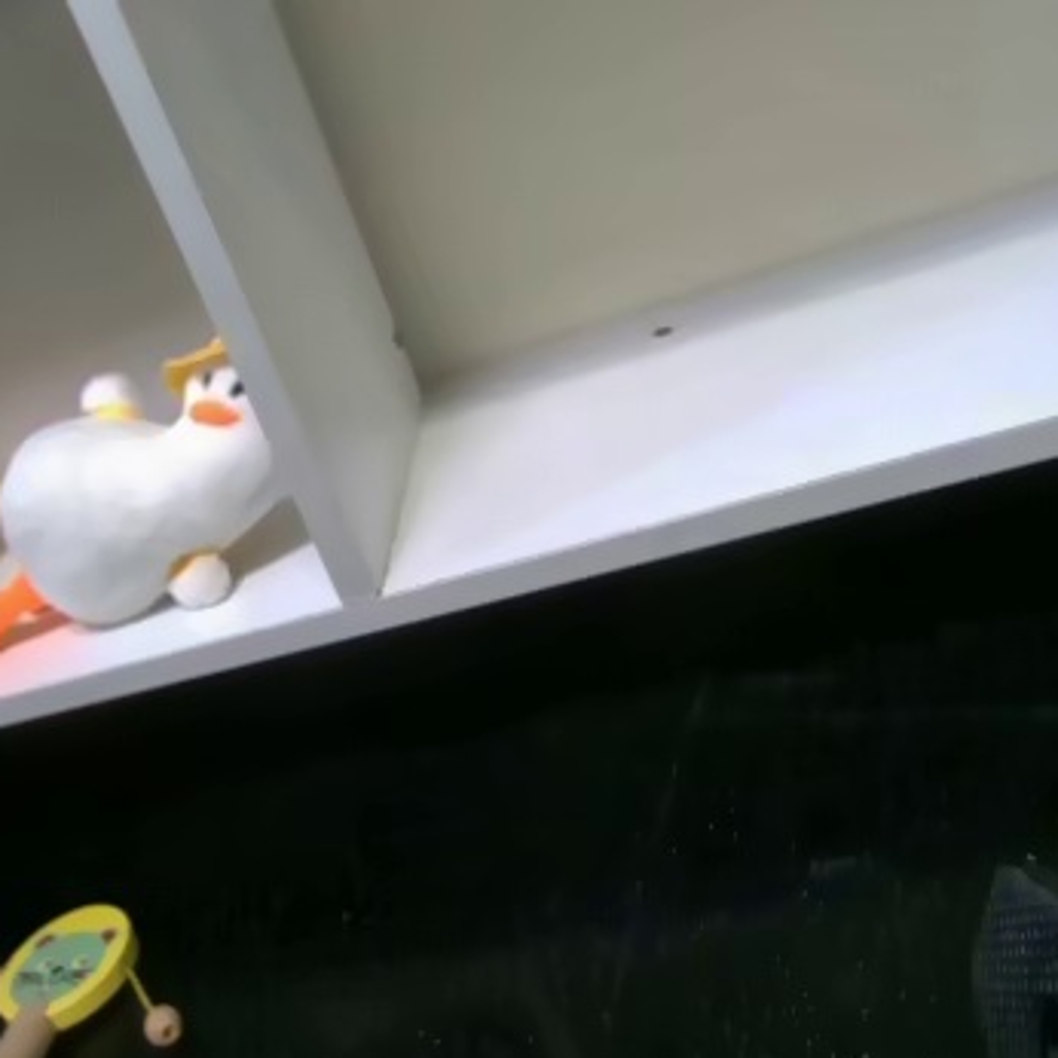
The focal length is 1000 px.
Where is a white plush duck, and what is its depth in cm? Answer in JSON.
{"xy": [136, 493], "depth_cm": 34.2}
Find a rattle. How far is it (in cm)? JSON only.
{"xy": [68, 967], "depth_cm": 34.1}
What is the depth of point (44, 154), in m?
0.413
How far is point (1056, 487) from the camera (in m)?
0.372
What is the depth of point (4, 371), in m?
0.463
